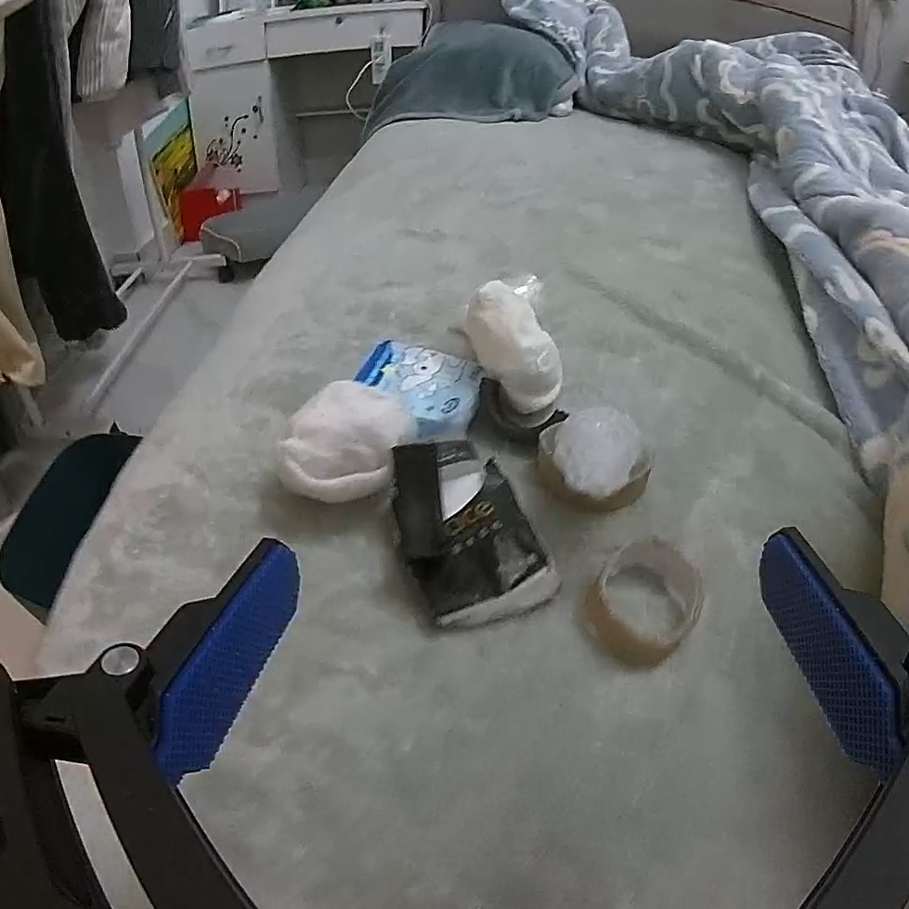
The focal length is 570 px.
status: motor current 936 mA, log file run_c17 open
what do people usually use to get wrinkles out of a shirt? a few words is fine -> an iron or a steamer
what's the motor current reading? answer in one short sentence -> the motor current is 936 mA.
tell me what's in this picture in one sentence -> a gripper with two blue pads is held over a bed where a few small items are lying, including rolls of tape, a black packet, a light blue packet and some white bundles.
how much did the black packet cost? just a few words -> can't tell from the photo
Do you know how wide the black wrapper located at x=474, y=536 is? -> 2.2 in
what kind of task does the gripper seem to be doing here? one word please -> tidying
